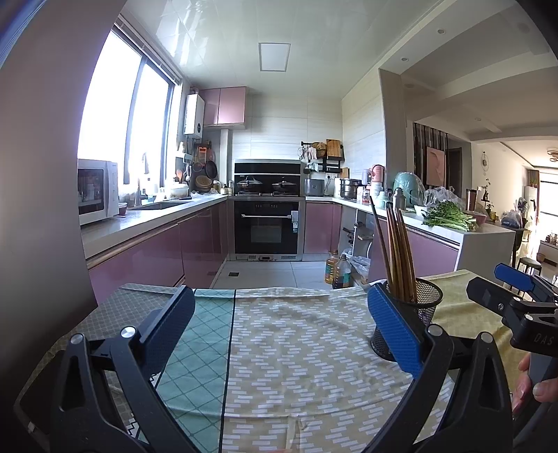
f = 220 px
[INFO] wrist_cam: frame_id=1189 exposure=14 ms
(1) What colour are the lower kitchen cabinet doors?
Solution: Purple
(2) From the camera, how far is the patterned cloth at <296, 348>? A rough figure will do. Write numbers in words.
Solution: twenty-seven centimetres
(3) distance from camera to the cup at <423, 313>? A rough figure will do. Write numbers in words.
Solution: twenty centimetres
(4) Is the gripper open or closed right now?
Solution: The gripper is open.
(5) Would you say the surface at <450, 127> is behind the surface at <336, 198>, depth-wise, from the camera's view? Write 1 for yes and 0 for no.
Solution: 1
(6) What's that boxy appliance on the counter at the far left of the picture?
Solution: It's a microwave.
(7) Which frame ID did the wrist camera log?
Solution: 1189
